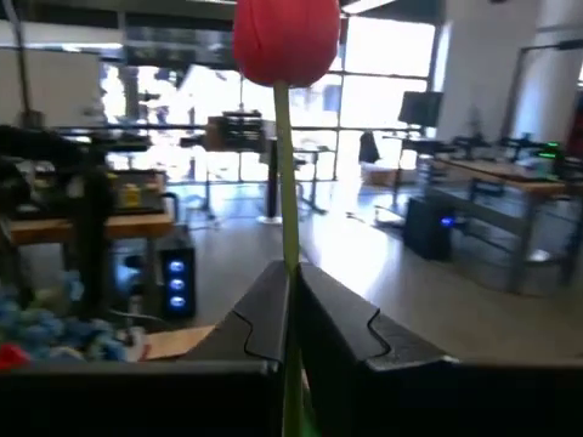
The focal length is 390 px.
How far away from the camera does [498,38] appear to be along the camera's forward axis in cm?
467.0

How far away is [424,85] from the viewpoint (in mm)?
5352

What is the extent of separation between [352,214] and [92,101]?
123.58 inches

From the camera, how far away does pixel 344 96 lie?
203.61 inches

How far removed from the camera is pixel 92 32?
13.527 feet

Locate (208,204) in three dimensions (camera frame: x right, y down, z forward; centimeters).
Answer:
(-100.0, -16.9, 465.2)

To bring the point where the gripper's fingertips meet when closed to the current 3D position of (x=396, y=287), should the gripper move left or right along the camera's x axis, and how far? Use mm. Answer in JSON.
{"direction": "right", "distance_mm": 783}

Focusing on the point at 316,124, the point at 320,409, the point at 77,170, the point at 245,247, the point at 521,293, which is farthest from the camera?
the point at 316,124

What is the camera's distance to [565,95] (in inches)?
171.24

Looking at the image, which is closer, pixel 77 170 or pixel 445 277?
pixel 77 170

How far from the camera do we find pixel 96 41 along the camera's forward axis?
4.14 metres

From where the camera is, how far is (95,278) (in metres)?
0.65

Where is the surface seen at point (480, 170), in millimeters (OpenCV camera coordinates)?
(1490, -382, 3220)

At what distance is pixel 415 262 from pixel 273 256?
1.23 metres

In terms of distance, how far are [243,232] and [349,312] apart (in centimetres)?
397.9

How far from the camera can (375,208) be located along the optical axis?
15.269 ft

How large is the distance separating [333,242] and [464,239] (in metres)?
1.26

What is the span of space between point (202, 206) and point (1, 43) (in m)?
2.53

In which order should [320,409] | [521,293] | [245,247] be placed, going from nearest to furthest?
1. [320,409]
2. [521,293]
3. [245,247]

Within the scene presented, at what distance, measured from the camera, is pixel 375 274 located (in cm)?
320.6

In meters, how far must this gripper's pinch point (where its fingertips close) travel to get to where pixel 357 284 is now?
2.99

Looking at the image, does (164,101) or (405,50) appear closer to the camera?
(164,101)

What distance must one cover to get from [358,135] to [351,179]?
589 mm

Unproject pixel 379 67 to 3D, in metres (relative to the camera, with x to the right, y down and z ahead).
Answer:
(1.133, -1.963, 5.165)

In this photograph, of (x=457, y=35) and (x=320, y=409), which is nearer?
(x=320, y=409)

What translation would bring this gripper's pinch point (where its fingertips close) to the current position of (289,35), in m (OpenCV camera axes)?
(-0.003, -0.072, 0.007)

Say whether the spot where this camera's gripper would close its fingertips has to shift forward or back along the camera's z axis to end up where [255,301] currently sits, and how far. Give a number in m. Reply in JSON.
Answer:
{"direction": "back", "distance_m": 0.032}
